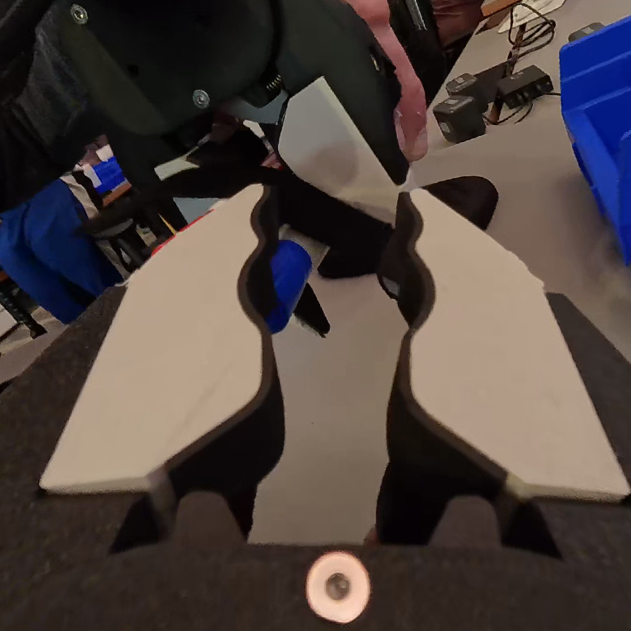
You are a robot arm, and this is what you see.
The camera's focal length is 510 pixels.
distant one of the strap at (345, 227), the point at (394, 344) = point at (394, 344)
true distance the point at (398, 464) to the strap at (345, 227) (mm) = 95
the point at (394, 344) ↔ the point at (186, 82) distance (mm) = 260
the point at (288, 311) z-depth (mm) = 135
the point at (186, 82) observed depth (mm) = 145
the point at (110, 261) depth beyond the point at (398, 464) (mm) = 1731
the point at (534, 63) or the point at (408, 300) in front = point at (408, 300)
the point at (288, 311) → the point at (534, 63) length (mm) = 986
